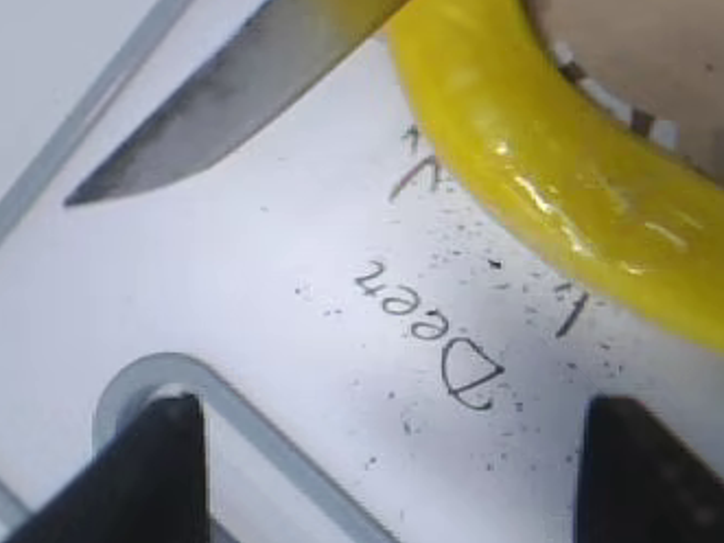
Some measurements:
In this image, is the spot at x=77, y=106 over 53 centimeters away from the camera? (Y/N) N
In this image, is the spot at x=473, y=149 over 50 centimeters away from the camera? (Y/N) N
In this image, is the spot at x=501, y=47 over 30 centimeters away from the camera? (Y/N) N
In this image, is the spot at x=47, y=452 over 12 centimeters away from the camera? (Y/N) Y
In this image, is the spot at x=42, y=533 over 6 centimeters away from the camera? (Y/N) Y
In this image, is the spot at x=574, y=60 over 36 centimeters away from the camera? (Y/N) N
